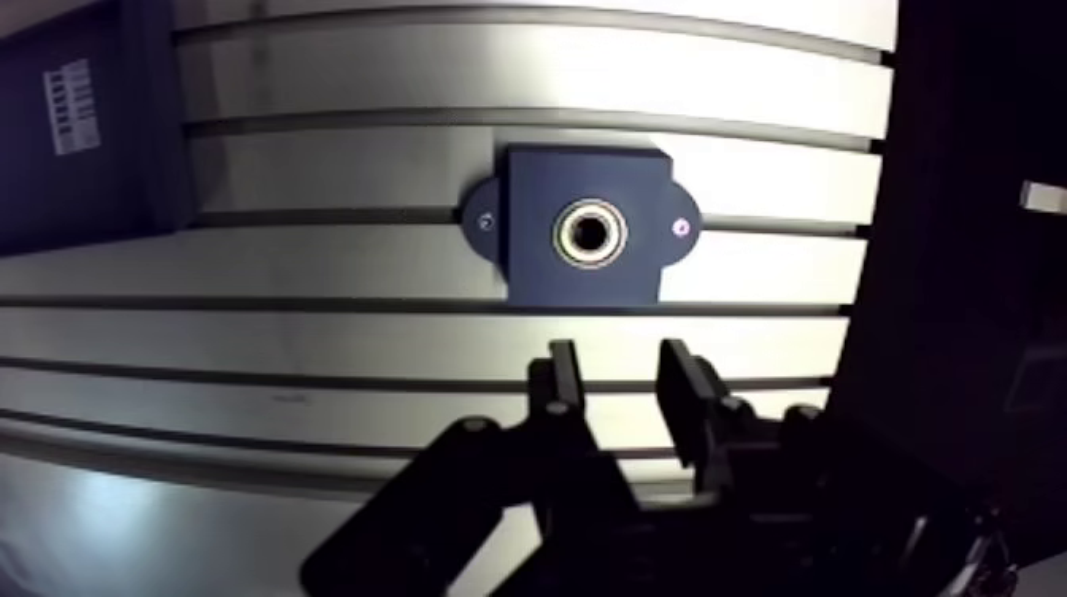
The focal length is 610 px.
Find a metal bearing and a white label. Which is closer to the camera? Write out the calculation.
Metal bearing: pixel (591, 231), depth ≈ 28.1 cm
White label: pixel (69, 81), depth ≈ 25.5 cm
Comparison: 25.5 < 28.1
Closer: white label
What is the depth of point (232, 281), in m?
0.314
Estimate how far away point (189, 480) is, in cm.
36.3
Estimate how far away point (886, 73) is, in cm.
26.5
